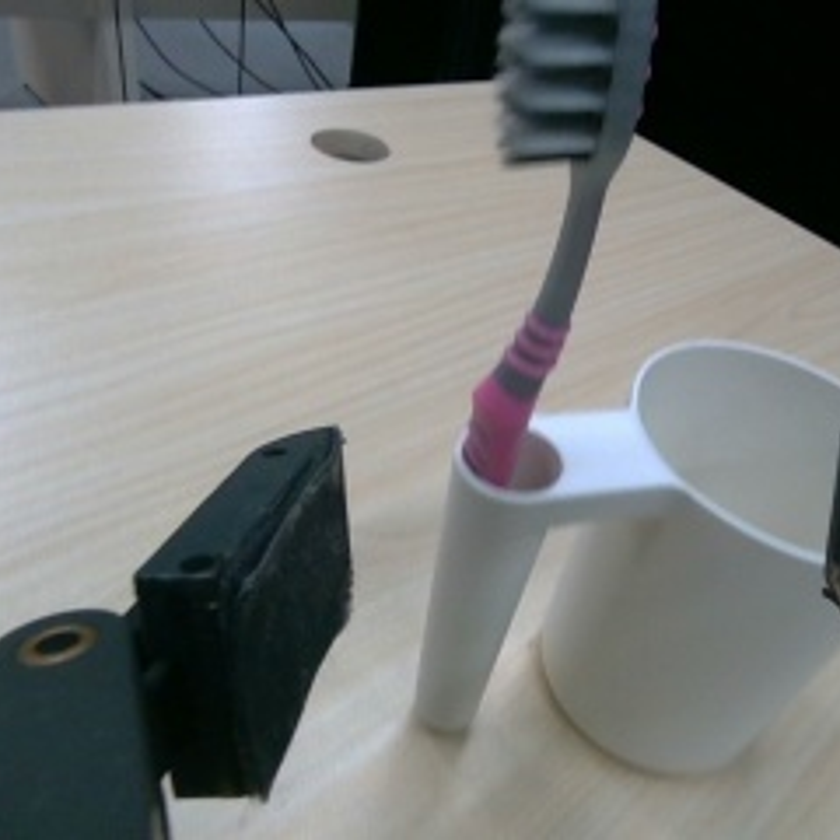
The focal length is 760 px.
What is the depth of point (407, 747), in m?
0.20
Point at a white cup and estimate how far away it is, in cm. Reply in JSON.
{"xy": [694, 628], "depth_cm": 16.7}
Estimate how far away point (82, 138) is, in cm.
40.0
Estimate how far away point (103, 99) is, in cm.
151.7
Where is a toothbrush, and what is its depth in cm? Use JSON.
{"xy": [575, 99], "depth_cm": 10.1}
